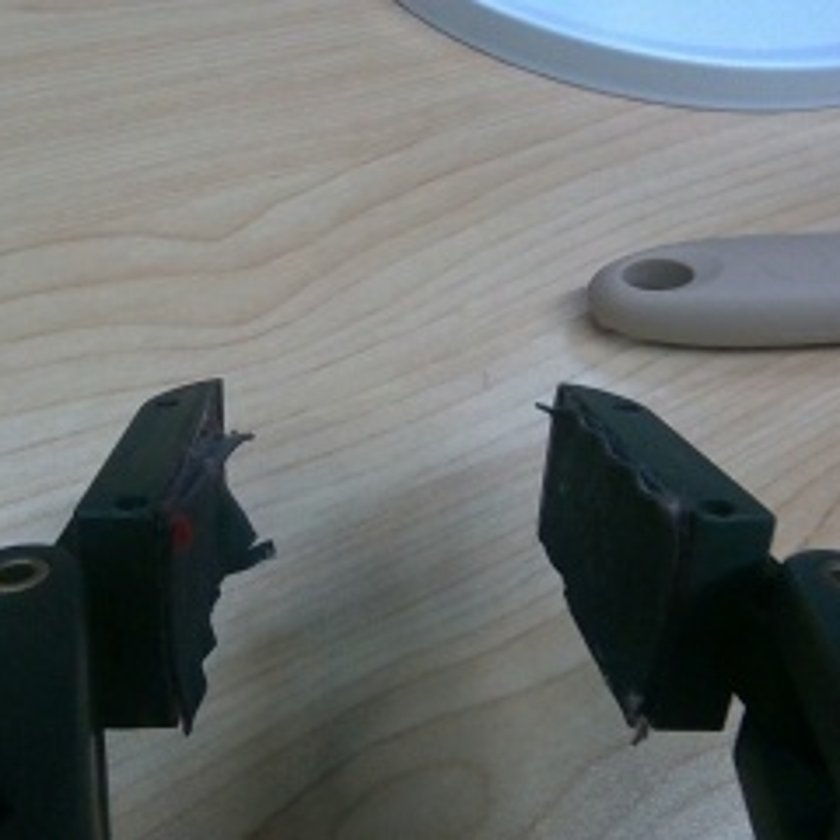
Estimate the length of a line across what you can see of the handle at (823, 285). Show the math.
Actual size ≈ 2.2 cm
Endpoints: (823, 234), (825, 339)
Size in pixels = √((825 - 823)² + (339 - 234)²) = 105 px
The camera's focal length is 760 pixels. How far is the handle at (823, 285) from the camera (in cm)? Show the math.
Depth = focal length · actual size / size in pixels = 760 · 2.2 / 105 = 15.9 cm
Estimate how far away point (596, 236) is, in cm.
17.5
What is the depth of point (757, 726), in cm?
7.0
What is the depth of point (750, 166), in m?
0.19
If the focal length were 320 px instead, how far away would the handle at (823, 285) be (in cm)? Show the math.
Depth = focal length · actual size / size in pixels = 320 · 2.2 / 105 = 6.7 cm
